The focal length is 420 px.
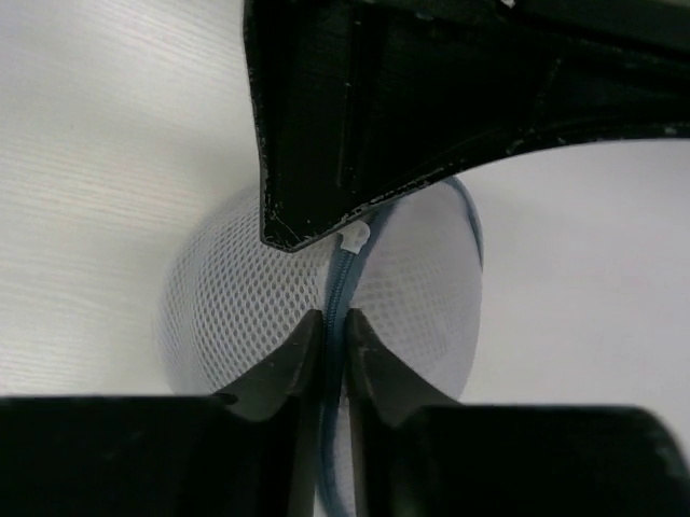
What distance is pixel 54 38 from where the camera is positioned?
0.766 feet

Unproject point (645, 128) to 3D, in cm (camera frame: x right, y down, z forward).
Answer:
(5.3, -2.4, 7.4)

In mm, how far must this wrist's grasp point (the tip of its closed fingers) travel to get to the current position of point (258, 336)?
36

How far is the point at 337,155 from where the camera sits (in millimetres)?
108

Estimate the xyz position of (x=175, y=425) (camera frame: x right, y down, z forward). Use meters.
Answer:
(-0.013, 0.013, 0.033)

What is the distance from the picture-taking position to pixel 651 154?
1.372 feet

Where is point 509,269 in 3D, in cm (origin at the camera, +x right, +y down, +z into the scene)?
(14.0, 0.7, 35.9)

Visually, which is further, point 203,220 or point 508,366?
point 508,366

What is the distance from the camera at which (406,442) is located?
43mm

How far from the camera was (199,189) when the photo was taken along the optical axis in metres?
0.27

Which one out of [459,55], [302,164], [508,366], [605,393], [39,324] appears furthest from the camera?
[605,393]

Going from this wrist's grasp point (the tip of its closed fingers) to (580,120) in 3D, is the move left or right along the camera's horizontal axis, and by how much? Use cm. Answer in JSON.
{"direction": "right", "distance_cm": 4.8}

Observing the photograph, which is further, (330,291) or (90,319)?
(90,319)

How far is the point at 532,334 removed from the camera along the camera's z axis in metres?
0.37

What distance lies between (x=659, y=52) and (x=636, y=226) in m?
0.42

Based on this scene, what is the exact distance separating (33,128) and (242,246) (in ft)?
0.50

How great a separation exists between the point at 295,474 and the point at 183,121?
9.64 inches

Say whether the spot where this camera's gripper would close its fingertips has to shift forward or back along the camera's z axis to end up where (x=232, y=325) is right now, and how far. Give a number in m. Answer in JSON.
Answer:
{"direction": "forward", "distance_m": 0.024}

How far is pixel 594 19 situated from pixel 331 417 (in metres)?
0.12

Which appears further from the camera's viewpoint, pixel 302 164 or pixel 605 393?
pixel 605 393

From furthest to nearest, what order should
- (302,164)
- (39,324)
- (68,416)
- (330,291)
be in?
(39,324)
(330,291)
(302,164)
(68,416)

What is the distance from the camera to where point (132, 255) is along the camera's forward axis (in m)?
0.25

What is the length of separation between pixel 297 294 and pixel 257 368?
0.07m

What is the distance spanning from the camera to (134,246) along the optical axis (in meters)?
0.25

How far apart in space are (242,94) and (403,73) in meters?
0.21

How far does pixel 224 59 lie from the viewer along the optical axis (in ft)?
0.88

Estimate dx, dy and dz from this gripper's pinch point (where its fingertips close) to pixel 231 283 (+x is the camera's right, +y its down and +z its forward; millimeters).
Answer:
(-44, -11, 28)
